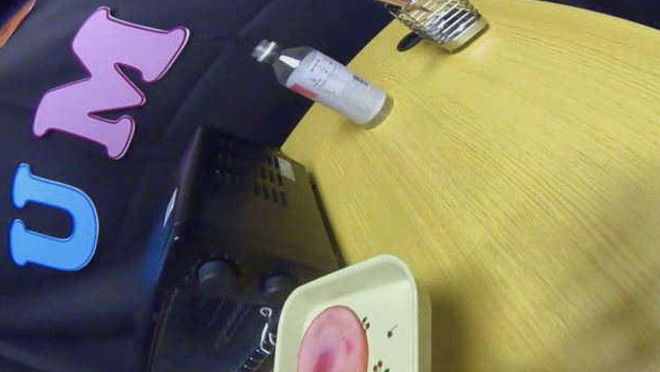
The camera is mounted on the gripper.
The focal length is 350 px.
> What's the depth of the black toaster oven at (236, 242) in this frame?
approx. 29.5 cm
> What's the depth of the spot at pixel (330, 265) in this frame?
approx. 34.3 cm
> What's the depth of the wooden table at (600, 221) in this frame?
approx. 17.6 cm
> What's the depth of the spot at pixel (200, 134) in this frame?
approx. 44.1 cm
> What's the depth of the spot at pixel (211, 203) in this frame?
approx. 32.2 cm
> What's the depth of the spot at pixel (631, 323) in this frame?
approx. 12.9 cm
